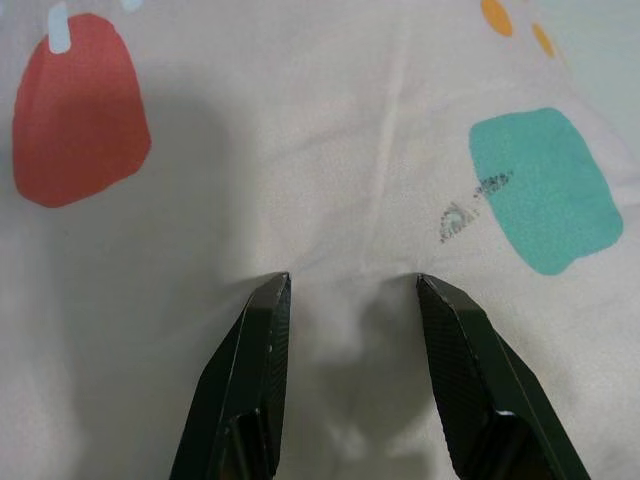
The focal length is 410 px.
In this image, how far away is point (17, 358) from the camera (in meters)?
0.11

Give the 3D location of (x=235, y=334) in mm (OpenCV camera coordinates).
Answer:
(-18, 21, 84)

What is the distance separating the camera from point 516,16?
0.473 feet

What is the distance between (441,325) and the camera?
0.09 meters

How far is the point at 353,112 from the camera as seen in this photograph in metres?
0.12

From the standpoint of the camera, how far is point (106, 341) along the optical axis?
107 mm

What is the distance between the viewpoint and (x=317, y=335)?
0.11m

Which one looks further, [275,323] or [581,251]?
[581,251]

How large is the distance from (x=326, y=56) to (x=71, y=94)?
0.08 metres

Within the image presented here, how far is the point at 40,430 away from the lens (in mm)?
102

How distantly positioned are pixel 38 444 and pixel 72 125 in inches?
3.46

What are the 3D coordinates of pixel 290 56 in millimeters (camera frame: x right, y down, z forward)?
(-9, -55, 123)

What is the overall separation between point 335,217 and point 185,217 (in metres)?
0.04

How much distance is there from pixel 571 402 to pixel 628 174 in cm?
8.2

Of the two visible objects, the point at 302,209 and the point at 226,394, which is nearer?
the point at 226,394

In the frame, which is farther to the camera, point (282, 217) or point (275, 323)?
point (282, 217)

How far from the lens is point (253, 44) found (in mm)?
123

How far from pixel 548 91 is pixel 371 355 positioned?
107 millimetres

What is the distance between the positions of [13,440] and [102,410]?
21 mm

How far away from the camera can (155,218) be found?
0.12 m

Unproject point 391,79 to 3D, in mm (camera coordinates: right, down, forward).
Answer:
(22, -48, 123)
